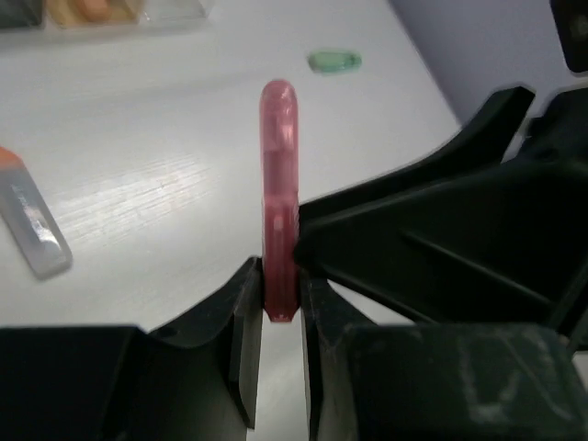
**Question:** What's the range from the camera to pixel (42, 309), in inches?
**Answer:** about 8.9 in

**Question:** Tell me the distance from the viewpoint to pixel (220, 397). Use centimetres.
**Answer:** about 6.1 cm

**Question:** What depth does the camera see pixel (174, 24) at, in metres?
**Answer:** about 0.360 m

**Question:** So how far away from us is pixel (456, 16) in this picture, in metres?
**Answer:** about 0.629 m

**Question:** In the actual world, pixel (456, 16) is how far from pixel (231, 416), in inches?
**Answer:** about 29.6 in

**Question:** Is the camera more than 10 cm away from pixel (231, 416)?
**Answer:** no

